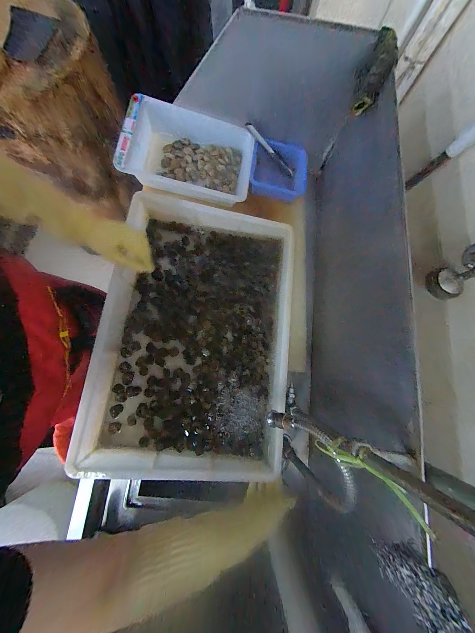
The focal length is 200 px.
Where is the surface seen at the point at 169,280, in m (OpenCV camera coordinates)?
(-0.178, -0.093, 0.538)

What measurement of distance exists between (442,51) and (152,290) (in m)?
1.001

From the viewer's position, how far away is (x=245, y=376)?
50.1cm

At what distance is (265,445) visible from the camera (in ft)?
1.495

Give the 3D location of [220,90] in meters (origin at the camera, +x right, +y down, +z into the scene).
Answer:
(-0.047, -0.610, 0.553)

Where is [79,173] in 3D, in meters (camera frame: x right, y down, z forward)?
(-0.671, -0.606, 0.869)

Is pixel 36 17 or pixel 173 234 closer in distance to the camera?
pixel 173 234

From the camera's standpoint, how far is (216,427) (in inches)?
18.59

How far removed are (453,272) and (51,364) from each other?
0.708m

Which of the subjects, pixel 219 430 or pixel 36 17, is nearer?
pixel 219 430

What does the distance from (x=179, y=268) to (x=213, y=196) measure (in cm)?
22.8

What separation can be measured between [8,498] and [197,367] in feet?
4.100

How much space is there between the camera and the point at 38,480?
1.012 m

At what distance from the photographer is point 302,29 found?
0.433 meters

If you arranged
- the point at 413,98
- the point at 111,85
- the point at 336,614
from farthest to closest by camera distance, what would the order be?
the point at 111,85, the point at 413,98, the point at 336,614

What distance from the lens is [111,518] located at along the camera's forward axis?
462mm

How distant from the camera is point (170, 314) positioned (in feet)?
1.715

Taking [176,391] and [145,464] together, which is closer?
[145,464]

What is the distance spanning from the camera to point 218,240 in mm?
576

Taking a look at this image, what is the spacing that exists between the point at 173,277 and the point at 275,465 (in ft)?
1.636

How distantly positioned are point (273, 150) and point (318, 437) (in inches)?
30.65

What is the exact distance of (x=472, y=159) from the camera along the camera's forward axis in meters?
0.449

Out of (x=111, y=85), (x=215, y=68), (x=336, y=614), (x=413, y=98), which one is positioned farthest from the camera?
(x=111, y=85)
